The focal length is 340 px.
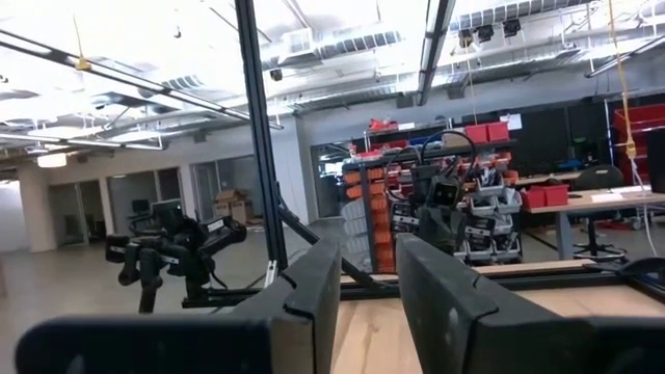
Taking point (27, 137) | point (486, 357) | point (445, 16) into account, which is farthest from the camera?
point (27, 137)

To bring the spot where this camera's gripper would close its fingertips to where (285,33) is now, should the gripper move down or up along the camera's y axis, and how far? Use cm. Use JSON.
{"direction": "up", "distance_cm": 168.7}

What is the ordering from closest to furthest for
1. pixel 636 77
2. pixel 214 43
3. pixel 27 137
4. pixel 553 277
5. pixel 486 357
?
1. pixel 486 357
2. pixel 553 277
3. pixel 214 43
4. pixel 636 77
5. pixel 27 137

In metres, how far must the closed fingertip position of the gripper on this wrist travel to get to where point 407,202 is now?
0.530

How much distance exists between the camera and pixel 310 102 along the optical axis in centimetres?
503.3

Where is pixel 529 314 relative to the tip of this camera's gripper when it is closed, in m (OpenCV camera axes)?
(0.023, 0.003, -0.051)

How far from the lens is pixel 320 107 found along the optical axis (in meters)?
5.181

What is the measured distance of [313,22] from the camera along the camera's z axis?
349.4 cm

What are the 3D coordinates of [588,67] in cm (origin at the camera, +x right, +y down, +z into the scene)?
(339.7, -162.5, 443.9)

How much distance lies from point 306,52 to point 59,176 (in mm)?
4318

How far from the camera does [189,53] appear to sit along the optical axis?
12.191 feet

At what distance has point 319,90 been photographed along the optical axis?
478.9 cm

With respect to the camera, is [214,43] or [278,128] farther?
[278,128]

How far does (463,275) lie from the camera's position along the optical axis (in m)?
0.074

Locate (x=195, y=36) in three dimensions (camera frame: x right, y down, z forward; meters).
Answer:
(-1.437, -1.583, 3.479)

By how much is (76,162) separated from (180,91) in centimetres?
226.9

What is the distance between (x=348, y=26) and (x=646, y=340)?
3.966m

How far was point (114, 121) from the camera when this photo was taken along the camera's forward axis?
15.724 ft

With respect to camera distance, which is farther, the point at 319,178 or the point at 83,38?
the point at 319,178

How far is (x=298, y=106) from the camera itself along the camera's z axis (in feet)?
16.851

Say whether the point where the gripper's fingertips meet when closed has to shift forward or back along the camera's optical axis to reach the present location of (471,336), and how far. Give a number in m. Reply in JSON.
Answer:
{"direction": "back", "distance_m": 0.050}

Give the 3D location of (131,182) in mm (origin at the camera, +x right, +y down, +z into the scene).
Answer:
(-3114, -101, 5141)

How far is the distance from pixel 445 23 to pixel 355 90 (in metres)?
1.803

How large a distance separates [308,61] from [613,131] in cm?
374.8

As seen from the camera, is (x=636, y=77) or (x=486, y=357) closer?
(x=486, y=357)

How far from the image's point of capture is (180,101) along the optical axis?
182.67 inches

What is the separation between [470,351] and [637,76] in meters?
5.774
